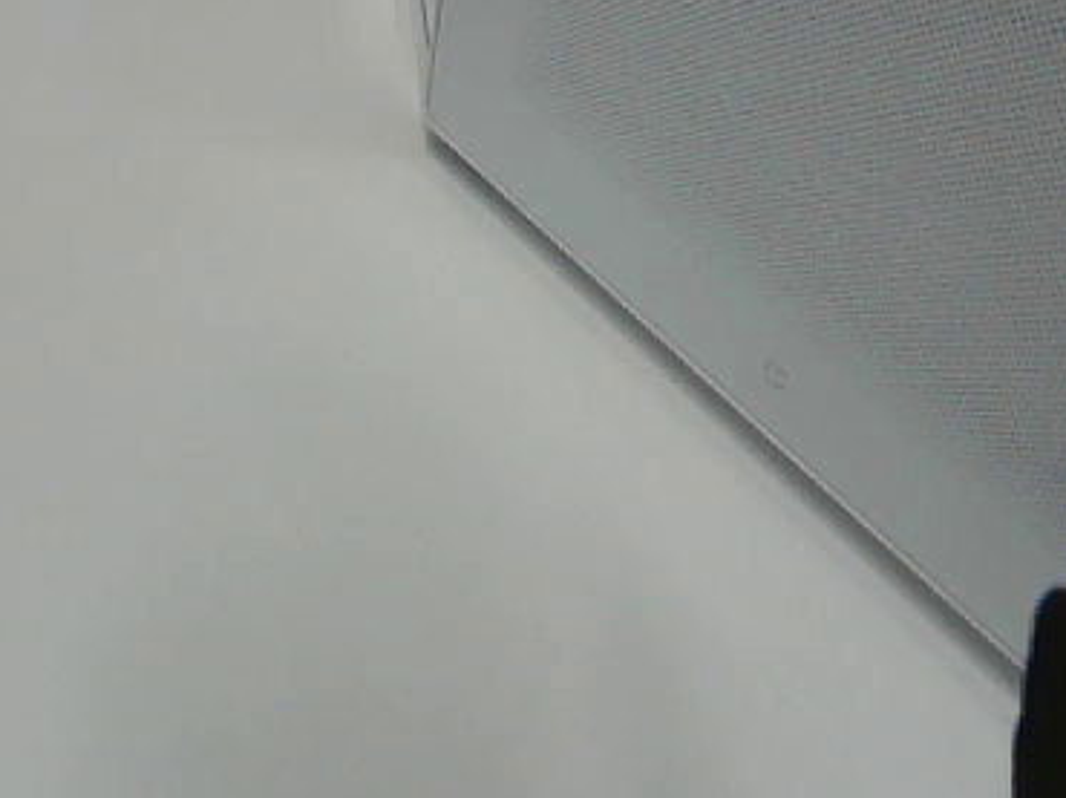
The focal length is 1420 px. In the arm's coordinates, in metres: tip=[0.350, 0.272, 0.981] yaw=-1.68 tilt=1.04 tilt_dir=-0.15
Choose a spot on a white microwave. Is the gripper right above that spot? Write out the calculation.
White microwave: pixel (923, 41)
Spot straight below the gripper: below the picture
Gap right in the picture: about 0.123 m
Gap up in the picture: about 0.216 m
Picture right, in the arm's axes = (cos(yaw), sin(yaw)) = (cos(-1.68), sin(-1.68)) = (-0.109, -0.994)
Picture up, in the arm's axes = (-sin(yaw), cos(yaw)) = (0.994, -0.109)
Move = gap right * picture right + gap up * picture up = 0.123 * (-0.109, -0.994) + 0.216 * (0.994, -0.109) = (0.201, -0.146) m
Goal = tip + move = (0.350, 0.272) + (0.201, -0.146) = (0.551, 0.126) m
Length of the move = sqrt(0.201^2 + (-0.146)^2) = 0.248 m
Lined up (within 0.02 m)? 0.248 >= 0.02, so no
